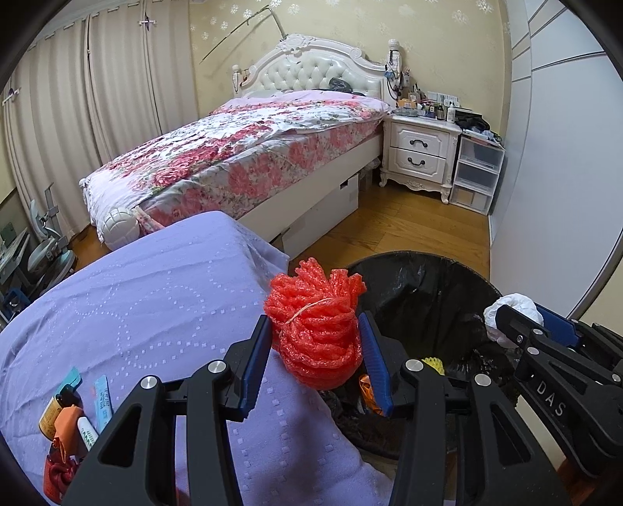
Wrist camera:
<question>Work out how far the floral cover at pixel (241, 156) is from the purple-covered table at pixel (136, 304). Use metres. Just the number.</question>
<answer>0.576</answer>
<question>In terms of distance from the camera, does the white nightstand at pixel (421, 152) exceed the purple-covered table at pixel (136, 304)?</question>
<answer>yes</answer>
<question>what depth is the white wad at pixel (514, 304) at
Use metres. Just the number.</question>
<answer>0.126</answer>
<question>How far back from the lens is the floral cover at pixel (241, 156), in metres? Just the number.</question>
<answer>0.639</answer>
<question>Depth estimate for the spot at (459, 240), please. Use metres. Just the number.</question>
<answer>1.196</answer>
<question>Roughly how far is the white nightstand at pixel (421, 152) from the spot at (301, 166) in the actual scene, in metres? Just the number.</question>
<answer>0.960</answer>
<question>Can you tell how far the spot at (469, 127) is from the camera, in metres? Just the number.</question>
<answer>1.132</answer>
